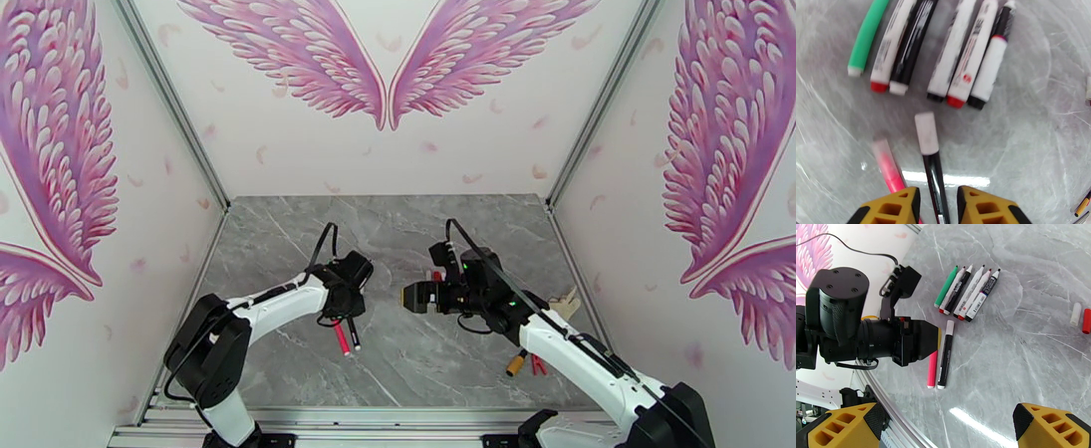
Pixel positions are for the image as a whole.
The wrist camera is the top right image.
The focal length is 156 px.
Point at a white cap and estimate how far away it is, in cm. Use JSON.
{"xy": [925, 133], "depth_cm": 12.2}
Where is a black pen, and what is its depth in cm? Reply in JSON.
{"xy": [934, 173], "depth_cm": 12.4}
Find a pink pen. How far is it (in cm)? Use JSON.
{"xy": [890, 165], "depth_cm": 12.3}
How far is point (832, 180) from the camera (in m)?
0.129
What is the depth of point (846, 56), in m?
0.114
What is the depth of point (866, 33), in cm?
10.1
